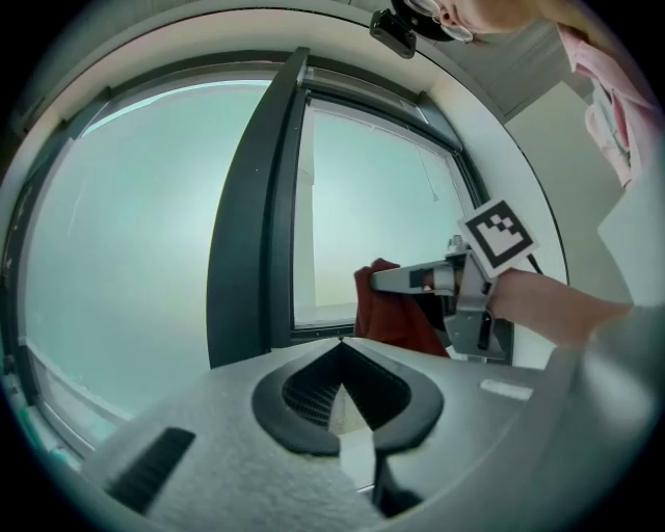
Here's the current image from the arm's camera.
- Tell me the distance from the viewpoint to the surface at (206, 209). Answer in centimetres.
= 31
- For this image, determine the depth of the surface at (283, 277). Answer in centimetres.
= 24
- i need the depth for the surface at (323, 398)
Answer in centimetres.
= 8
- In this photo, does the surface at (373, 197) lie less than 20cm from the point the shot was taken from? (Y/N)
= N
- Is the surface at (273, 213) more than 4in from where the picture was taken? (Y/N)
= Y
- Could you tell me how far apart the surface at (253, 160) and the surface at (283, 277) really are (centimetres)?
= 23
